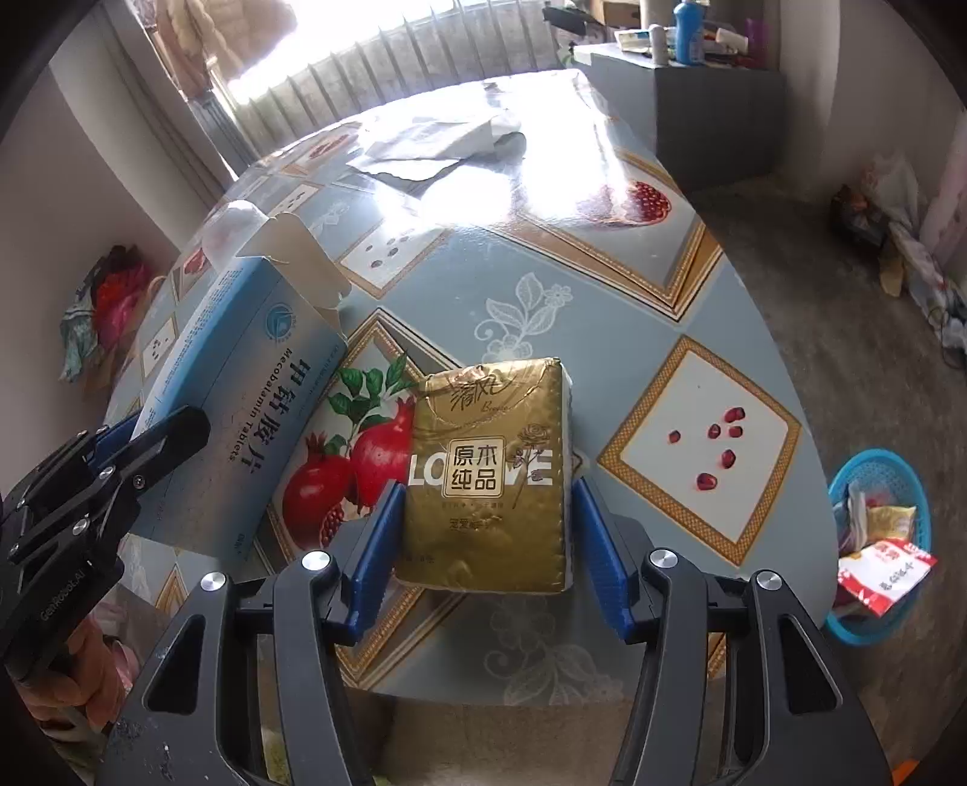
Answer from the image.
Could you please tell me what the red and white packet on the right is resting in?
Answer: A blue basket
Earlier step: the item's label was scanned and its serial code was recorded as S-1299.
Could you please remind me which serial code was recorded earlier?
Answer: The serial code recorded earlier was S-1299.
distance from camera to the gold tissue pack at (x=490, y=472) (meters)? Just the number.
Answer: 0.106
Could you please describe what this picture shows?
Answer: A gripper's jaws are around a gold pack on a table with a pomegranate-patterned cover, while another gripper at the left is by a blue and white medicine box.
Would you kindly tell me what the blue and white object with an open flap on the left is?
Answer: It is an open box labelled Mecobalamin Tablets.
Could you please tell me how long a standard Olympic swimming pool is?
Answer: A standard Olympic swimming pool is 50 metres long.
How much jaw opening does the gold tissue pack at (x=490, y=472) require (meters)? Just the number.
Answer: 0.049
